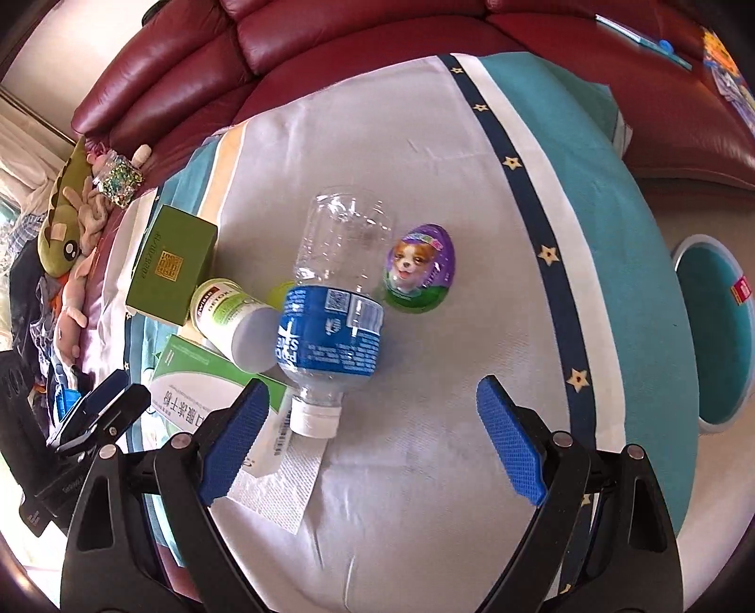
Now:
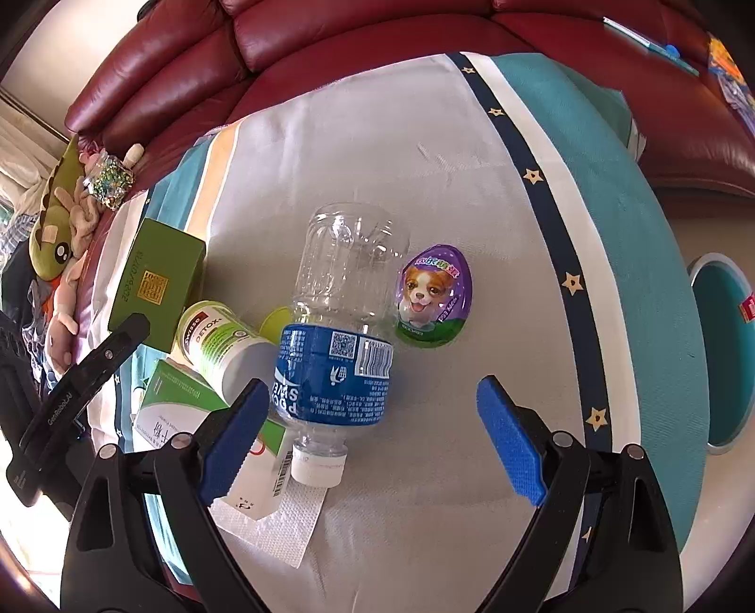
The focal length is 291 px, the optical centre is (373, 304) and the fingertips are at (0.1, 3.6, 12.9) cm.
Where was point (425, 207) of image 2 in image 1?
[412, 191]
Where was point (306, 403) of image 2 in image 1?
[305, 352]
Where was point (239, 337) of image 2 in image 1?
[247, 303]
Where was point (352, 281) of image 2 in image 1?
[346, 249]
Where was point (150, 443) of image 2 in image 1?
[159, 412]
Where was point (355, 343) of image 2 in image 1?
[348, 299]
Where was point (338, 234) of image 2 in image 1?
[334, 211]
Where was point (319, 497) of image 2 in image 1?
[317, 457]
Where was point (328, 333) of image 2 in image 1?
[325, 290]
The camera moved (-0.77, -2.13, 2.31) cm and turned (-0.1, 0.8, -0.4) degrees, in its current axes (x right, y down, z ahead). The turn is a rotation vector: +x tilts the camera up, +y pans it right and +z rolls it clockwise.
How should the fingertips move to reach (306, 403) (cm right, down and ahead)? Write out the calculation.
Same point in image 1: (305, 352)
Lens distortion: too large to triangulate
Depth ≈ 12.7 cm
Right of the camera ≈ -3.1 cm
Down from the camera ≈ 4.6 cm
Offset = (right, down, depth) - fingertips = (-3.1, 4.6, 12.7) - (0.1, 3.6, 12.9) = (-3.2, 1.0, -0.2) cm
Would the fingertips close on that exact spot? maybe
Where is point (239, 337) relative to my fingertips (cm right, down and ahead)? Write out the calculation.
Same point in image 1: (247, 303)
Lens distortion: too large to triangulate
Depth ≈ 16.1 cm
Right of the camera ≈ -8.0 cm
Down from the camera ≈ 2.0 cm
Offset = (right, down, depth) - fingertips = (-8.0, 2.0, 16.1) - (0.1, 3.6, 12.9) = (-8.1, -1.6, 3.2) cm
Would the fingertips close on that exact spot? no
